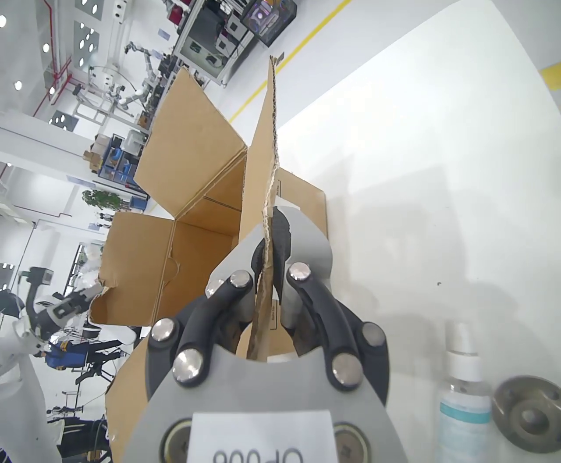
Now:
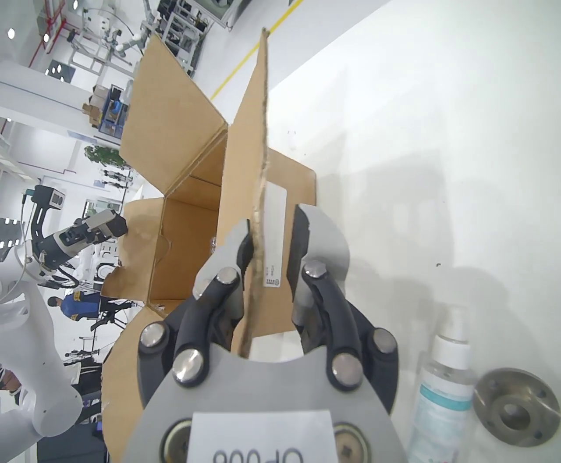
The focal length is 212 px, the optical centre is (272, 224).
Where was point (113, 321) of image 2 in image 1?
[100, 373]
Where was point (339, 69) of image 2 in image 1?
[329, 117]
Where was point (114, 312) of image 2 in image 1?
[101, 363]
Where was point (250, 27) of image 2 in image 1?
[243, 85]
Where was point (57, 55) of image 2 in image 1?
[62, 106]
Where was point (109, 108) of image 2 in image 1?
[110, 155]
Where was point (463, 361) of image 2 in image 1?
[476, 372]
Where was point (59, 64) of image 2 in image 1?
[63, 114]
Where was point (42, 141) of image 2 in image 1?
[40, 186]
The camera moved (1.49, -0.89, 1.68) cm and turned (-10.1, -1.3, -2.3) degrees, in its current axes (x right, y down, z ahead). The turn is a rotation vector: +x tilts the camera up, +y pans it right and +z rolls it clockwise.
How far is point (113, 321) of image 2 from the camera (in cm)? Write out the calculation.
In image 1: (100, 373)
Lens distortion: too large to triangulate
Estimated depth ~ 388.3 cm
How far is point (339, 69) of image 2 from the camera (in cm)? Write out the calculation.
In image 1: (329, 117)
Lens distortion: too large to triangulate
Estimated depth ~ 33.5 cm
